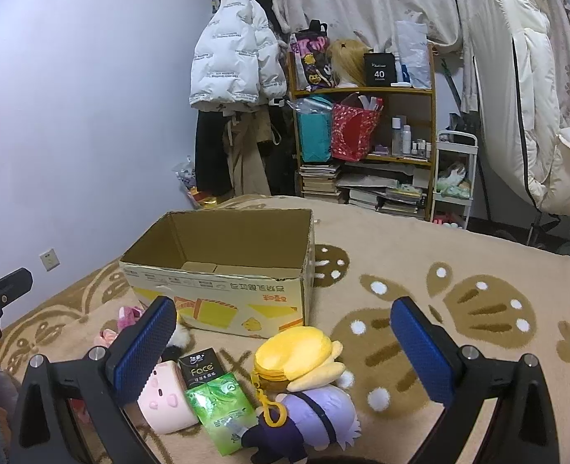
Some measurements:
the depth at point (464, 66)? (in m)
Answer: about 0.785 m
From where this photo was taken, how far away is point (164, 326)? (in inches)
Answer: about 3.5 in
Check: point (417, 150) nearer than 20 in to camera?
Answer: no
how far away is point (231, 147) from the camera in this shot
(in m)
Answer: about 1.222 m
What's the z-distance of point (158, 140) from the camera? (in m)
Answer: about 1.191 m
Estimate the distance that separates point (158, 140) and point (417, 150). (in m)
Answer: about 1.322 m
